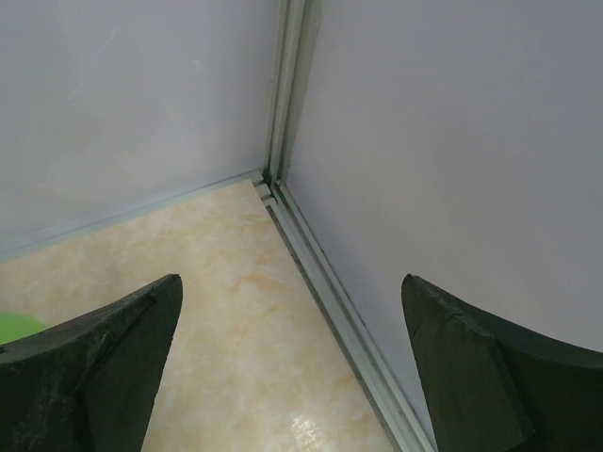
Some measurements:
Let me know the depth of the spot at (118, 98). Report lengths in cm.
Maybe 39.1 centimeters.
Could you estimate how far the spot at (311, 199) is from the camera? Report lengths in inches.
Approximately 22.5 inches.
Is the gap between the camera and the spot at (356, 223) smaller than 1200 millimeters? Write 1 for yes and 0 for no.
1
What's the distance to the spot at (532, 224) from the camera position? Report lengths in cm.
Estimated at 25.2 centimeters.
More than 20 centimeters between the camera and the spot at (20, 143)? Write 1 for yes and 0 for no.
1
